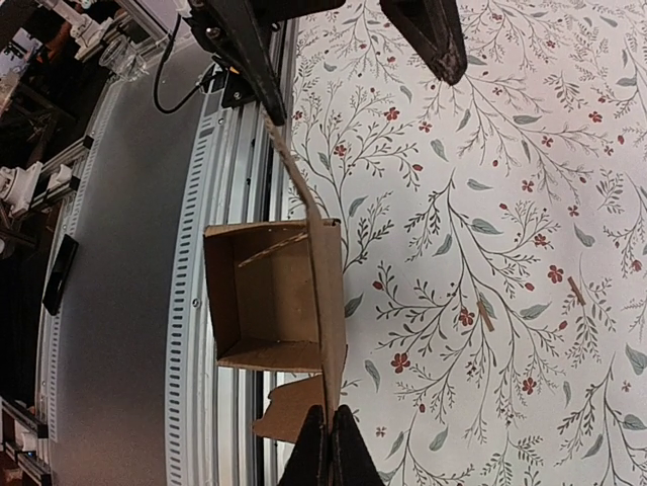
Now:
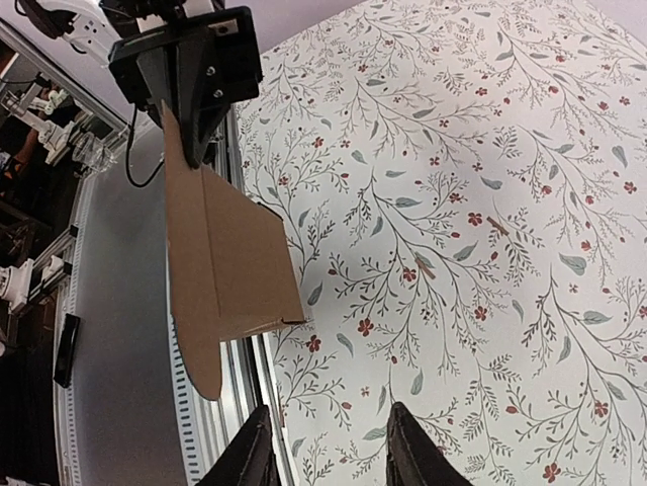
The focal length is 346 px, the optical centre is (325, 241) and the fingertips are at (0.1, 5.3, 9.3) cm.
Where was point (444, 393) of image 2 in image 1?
[463, 457]
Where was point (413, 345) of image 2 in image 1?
[448, 399]
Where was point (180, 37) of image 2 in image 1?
out of view
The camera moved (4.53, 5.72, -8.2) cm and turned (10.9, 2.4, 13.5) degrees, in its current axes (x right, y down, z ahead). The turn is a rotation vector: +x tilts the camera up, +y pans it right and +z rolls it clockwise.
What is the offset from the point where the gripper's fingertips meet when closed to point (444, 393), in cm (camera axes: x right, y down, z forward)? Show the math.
In image 1: (463, 457)
Lens distortion: too large to triangulate
Depth ≈ 30.2 cm
Right of the camera ≈ 11.7 cm
Down from the camera ≈ 14.9 cm
Offset = (right, down, depth) - fingertips = (11.7, 14.9, 30.2) - (0.1, 5.3, 9.3) = (11.6, 9.6, 20.9) cm
Between the fingers? no
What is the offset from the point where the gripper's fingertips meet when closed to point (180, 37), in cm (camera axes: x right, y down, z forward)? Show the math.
In image 1: out of view, so can't triangulate
Depth ≈ 17.3 cm
Right of the camera ≈ -8.8 cm
Down from the camera ≈ -12.4 cm
Offset = (right, down, depth) - fingertips = (-8.8, -12.4, 17.3) - (0.1, 5.3, 9.3) = (-8.9, -17.7, 8.0) cm
Between the fingers? no
